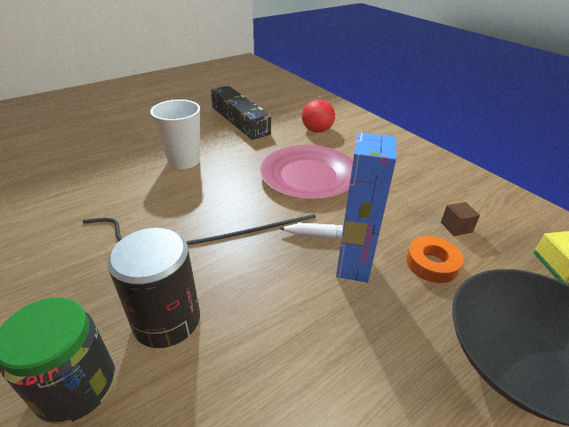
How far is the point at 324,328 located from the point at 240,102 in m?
0.528

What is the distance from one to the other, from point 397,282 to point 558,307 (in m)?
0.171

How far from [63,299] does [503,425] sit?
41.2cm

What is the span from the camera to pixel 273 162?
2.244 feet

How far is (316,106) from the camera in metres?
0.758

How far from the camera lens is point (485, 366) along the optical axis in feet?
1.299

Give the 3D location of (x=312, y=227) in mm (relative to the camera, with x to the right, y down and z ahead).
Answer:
(39, 19, 541)

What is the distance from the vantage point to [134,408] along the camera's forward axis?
363 mm

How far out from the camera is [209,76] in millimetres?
1034

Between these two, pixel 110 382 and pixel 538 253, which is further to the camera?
pixel 538 253

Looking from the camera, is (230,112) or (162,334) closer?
(162,334)

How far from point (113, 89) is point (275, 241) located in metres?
0.674

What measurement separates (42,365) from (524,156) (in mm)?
2753

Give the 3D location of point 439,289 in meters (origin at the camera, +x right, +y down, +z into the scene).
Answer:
(0.192, 0.094, 0.481)

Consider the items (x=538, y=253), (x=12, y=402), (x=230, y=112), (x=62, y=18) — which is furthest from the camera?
(x=62, y=18)

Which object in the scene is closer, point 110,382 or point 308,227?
point 110,382

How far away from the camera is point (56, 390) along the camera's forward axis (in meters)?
0.316

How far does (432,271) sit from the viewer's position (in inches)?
18.91

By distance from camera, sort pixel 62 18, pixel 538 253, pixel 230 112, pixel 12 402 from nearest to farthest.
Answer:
1. pixel 12 402
2. pixel 538 253
3. pixel 230 112
4. pixel 62 18

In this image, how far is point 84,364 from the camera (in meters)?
0.325

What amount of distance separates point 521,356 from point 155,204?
516 millimetres

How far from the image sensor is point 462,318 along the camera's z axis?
416 millimetres

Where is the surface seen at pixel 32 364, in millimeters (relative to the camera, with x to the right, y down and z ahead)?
(-191, 114, 295)
